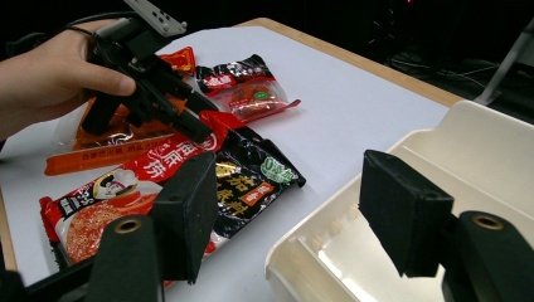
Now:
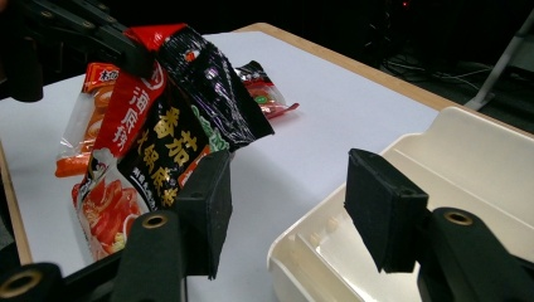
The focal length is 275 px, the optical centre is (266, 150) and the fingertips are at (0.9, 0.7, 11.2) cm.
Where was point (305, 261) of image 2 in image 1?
[306, 266]
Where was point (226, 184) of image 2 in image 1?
[209, 186]
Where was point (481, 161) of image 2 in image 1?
[497, 159]
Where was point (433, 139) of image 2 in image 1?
[445, 135]
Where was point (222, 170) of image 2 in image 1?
[205, 172]
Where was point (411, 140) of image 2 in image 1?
[420, 136]
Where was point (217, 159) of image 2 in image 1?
[200, 160]
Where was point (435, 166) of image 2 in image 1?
[446, 164]
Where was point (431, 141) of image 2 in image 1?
[442, 137]
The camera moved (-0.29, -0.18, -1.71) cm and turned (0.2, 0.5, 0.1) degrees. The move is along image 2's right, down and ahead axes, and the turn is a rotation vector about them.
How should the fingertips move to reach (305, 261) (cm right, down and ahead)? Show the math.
Same point in image 1: (306, 266)
Lens distortion: small
Without the rotation = (306, 266) rotated by (-0.2, -0.5, -0.1) degrees = (304, 267)
Shift in y = 267 - 261 = 6 px, too small to triangulate
Estimated depth ≈ 21.6 cm
Right of the camera = (x - centre x) × depth / focal length = (305 - 266) × 21.6 / 275 = 3.1 cm
Down from the camera = (y - centre y) × depth / focal length = (261 - 150) × 21.6 / 275 = 8.7 cm
From the fingertips = (right, down, depth) - fingertips = (3.1, 8.7, 21.6) - (0.9, 0.7, 11.2) = (2.2, 8.0, 10.4) cm
Between the fingers? no
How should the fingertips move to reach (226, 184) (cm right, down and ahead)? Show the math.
Same point in image 1: (209, 186)
Lens distortion: small
Without the rotation = (209, 186) rotated by (-0.2, -0.5, -0.1) degrees = (207, 187)
Shift in x = 207 - 226 = -19 px
Pixels from centre = 207 - 266 = -59 px
Depth = (focal length × move right - pixels from centre × move ahead) / shift = (275 × (-0.29) - (-59) × (-1.71)) / (-19) = (-79.75 - 100.89) / (-19) = -180.64 / (-19) = 9.5 cm
Right of the camera = (x - centre x) × depth / focal length = (226 - 266) × 9.5 / 275 = -1.4 cm
Down from the camera = (y - centre y) × depth / focal length = (184 - 150) × 9.5 / 275 = 1.2 cm
From the fingertips = (right, down, depth) - fingertips = (-1.4, 1.2, 9.5) - (0.9, 0.7, 11.2) = (-2.3, 0.5, -1.7) cm
Between the fingers? maybe
